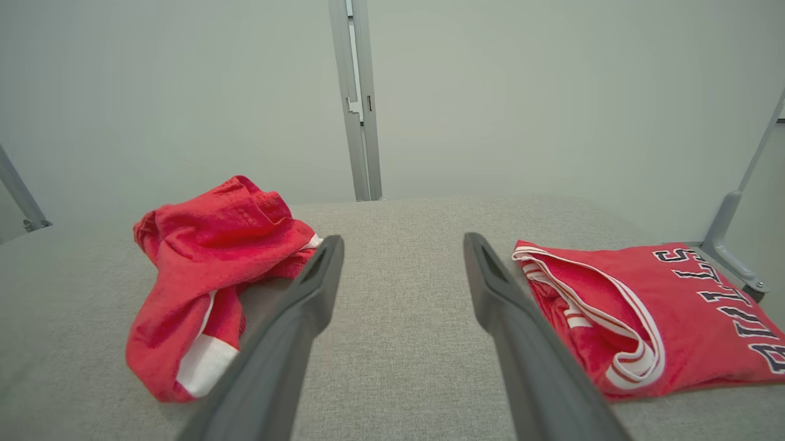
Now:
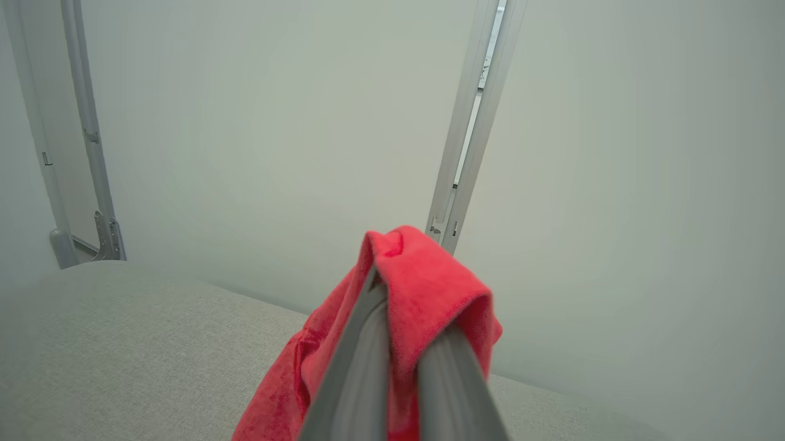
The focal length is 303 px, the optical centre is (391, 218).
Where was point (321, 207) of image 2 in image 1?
[244, 128]
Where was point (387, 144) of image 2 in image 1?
[278, 39]
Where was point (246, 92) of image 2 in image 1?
[125, 37]
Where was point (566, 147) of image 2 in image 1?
out of view
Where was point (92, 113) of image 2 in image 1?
out of view
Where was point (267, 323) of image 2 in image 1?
hidden
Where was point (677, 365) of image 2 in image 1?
[590, 154]
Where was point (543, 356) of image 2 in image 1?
[484, 191]
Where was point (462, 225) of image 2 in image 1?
[375, 96]
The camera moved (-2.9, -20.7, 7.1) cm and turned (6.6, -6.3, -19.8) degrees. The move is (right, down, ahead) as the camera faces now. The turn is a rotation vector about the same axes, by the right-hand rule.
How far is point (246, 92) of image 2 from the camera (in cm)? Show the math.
Same point in image 1: (125, 37)
Lens distortion: too large to triangulate
Depth by eye ≈ 68.2 cm
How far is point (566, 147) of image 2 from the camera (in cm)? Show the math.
Same point in image 1: out of view, so can't triangulate
Depth by eye ≈ 56.4 cm
